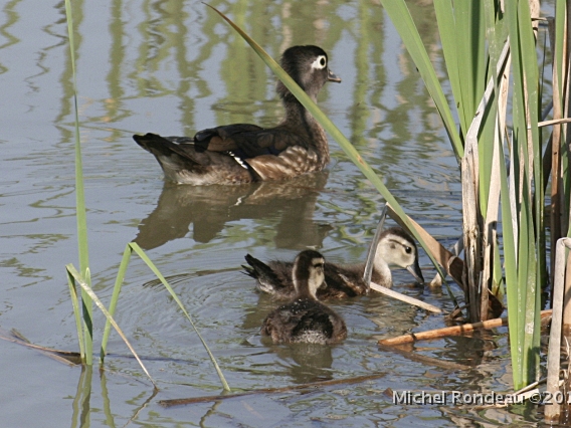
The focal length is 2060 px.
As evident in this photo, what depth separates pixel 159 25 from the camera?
23.4 metres

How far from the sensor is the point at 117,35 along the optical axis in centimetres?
2245

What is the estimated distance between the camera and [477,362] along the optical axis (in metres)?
9.57

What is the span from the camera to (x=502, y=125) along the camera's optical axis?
27.7ft

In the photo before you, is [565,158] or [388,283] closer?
[565,158]

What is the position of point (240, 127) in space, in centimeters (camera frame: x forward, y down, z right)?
(1686, -71, -37)

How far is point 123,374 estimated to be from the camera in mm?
8867

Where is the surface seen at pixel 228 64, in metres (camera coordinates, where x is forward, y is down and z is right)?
(21.22, -1.54, -0.58)

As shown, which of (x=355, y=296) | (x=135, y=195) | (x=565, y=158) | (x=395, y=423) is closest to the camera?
(x=395, y=423)

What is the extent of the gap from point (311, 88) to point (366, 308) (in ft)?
24.4

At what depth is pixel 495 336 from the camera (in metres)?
10.1

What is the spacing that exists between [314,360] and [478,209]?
105 centimetres

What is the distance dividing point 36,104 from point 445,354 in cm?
916

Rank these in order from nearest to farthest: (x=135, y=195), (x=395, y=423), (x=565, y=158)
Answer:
(x=395, y=423), (x=565, y=158), (x=135, y=195)

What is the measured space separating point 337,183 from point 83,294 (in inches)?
318

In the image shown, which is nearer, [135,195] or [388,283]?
[388,283]

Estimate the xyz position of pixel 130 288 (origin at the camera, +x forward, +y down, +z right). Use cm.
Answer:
(1129, 41, -85)

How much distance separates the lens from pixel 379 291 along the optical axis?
11.5 meters

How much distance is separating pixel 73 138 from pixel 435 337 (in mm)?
7257

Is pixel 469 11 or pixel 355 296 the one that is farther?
pixel 355 296

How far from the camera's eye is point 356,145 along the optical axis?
17391mm

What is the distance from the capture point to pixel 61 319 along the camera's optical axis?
10312 mm

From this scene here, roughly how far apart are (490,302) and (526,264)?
7.75ft
